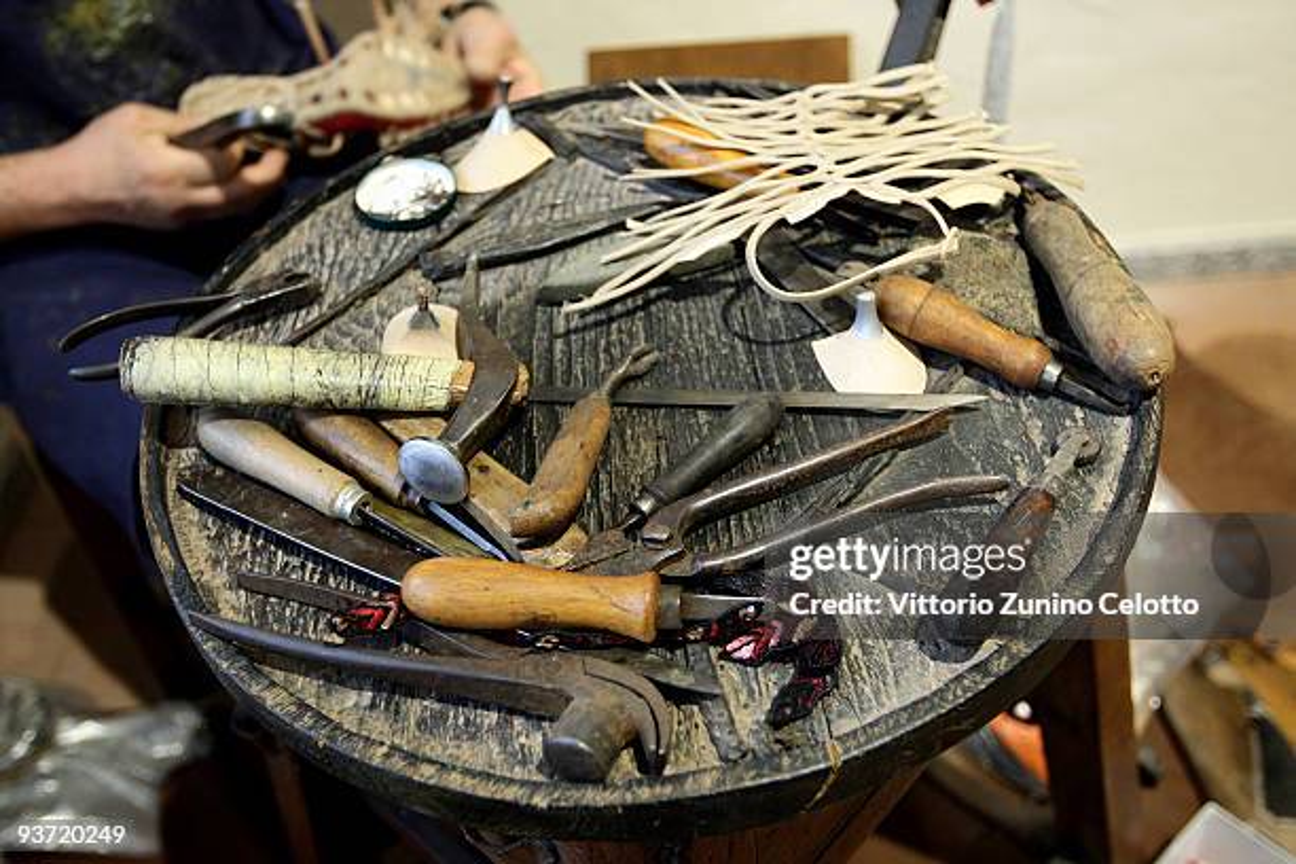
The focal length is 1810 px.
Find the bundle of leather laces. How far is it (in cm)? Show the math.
Pixel: (824, 170)
Opposite edges: (570, 306), (1049, 145)
Span in the image = sqrt((1049 - 570)^2 + (306 - 145)^2) = 505 px
Actual span: about 26.5 cm
Depth = focal length * actual span / span in the image = 1810 * 26.5 / 505 = 95.0 cm
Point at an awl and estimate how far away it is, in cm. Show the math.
Pixel: (316, 481)
Opposite edges: (198, 422), (475, 555)
Span in the image = sqrt((475 - 198)^2 + (555 - 422)^2) = 307 px
Actual span: about 13.9 cm
Depth = focal length * actual span / span in the image = 1810 * 13.9 / 307 = 82.0 cm
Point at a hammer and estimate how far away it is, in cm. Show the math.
Pixel: (511, 685)
Opposite edges: (189, 617), (672, 731)
Span in the image = sqrt((672 - 189)^2 + (731 - 617)^2) = 496 px
Actual span: about 20.0 cm
Depth = focal length * actual span / span in the image = 1810 * 20.0 / 496 = 73.0 cm
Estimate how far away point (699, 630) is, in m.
0.764
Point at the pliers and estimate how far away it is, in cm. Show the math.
Pixel: (198, 306)
Opposite edges: (60, 350), (318, 282)
Span in the image = sqrt((318 - 60)^2 + (350 - 282)^2) = 267 px
Actual span: about 13.8 cm
Depth = focal length * actual span / span in the image = 1810 * 13.8 / 267 = 93.6 cm
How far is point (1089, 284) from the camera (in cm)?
84.7
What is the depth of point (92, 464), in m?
1.056
